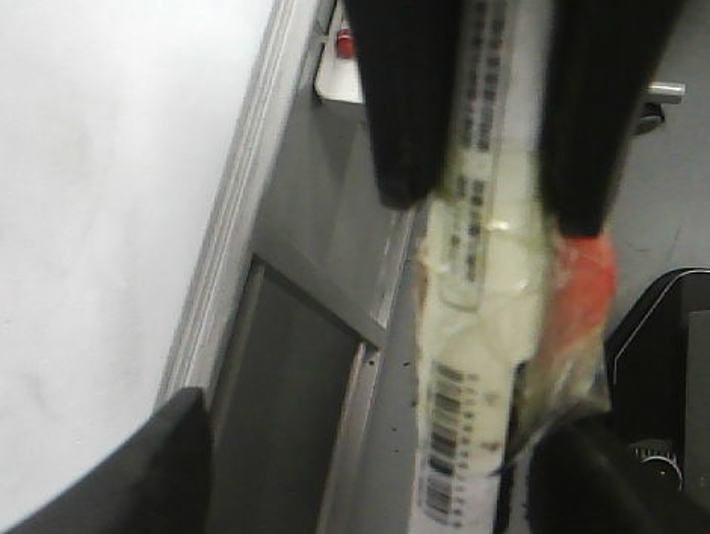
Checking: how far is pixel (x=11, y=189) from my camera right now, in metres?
around 0.238 m
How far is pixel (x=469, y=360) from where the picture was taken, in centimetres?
around 9.5 cm
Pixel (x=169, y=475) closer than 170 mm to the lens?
yep
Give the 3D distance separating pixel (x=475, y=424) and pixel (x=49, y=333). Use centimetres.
around 18.6 cm
